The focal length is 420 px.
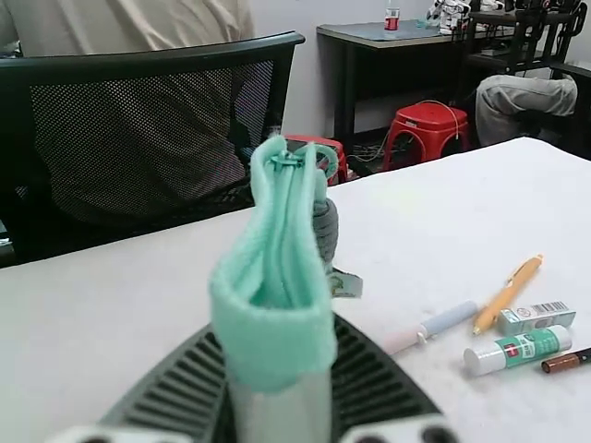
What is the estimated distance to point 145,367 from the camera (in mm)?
298

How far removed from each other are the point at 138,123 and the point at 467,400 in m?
0.499

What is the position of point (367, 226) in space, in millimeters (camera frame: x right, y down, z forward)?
(73, 5, 433)

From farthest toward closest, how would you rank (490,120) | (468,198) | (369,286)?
(490,120) → (468,198) → (369,286)

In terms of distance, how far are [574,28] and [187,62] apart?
69.67 inches

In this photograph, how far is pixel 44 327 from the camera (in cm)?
33.0

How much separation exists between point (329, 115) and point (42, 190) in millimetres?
1879

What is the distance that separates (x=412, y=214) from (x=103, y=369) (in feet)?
1.062

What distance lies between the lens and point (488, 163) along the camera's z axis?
0.544m

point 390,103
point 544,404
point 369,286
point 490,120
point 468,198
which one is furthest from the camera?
point 390,103

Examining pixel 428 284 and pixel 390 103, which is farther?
pixel 390 103

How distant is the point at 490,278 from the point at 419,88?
6.607 feet

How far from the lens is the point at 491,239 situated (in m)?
0.413

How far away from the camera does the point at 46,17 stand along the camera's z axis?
1.697ft

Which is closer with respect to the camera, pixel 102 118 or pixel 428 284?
pixel 428 284

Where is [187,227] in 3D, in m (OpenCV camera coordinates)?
(-0.114, 0.006, 0.437)

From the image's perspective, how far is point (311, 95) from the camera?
2193 millimetres

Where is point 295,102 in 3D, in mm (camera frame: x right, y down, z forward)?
(-11, -626, 2189)

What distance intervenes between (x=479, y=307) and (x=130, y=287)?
295mm

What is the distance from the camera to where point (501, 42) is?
1741 mm

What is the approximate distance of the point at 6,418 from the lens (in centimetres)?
26.7

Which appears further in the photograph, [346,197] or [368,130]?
[368,130]

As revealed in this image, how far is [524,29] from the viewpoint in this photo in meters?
1.591
